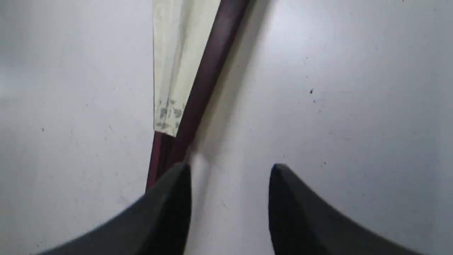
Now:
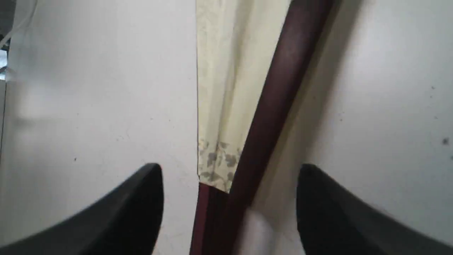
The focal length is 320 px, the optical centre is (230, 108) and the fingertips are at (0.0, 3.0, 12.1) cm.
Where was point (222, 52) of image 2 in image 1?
[172, 32]
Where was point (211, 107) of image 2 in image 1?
[164, 75]
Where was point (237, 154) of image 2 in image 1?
[182, 108]
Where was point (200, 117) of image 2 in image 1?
[155, 82]
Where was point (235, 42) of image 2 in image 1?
[182, 24]
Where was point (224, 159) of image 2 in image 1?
[173, 112]
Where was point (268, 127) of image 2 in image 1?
[205, 84]
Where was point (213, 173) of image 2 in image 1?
[164, 123]
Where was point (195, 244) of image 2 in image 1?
[151, 175]
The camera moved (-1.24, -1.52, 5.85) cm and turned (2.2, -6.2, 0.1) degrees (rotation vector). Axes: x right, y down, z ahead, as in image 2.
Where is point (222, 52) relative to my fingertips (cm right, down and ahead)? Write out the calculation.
Match in image 1: (172, 32)
Lens distortion: small, but the shift is too small to rely on once the turn is undone
Depth ≈ 19.2 cm
Right of the camera = (x − centre x) × depth / focal length = (222 − 230) × 19.2 / 320 = -0.5 cm
Down from the camera = (y − centre y) × depth / focal length = (52 − 108) × 19.2 / 320 = -3.4 cm
Offset = (right, down, depth) − fingertips = (-0.5, -3.4, 19.2) − (0.0, 3.0, 12.1) = (-0.5, -6.4, 7.1) cm
Between the fingers? no
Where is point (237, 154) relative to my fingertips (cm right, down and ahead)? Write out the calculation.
Match in image 1: (182, 108)
Lens distortion: small
Without the rotation = (182, 108) rotated by (-2.2, 6.2, -0.1) degrees = (217, 120)
Parallax in y = 120 − 154 = -34 px
Pixels from centre = 120 − 108 = 12 px
Depth = (focal length × move down − pixels from centre × move ahead) / parallax = (320 × (-1.52) − 12 × 5.85) / (-34) = (-486.4 − 70.2) / (-34) = -556.6 / (-34) = 16.4 cm
Right of the camera = (x − centre x) × depth / focal length = (237 − 230) × 16.4 / 320 = 0.4 cm
Down from the camera = (y − centre y) × depth / focal length = (154 − 108) × 16.4 / 320 = 2.4 cm
Offset = (right, down, depth) − fingertips = (0.4, 2.4, 16.4) − (0.0, 3.0, 12.1) = (0.4, -0.6, 4.3) cm
Between the fingers? no
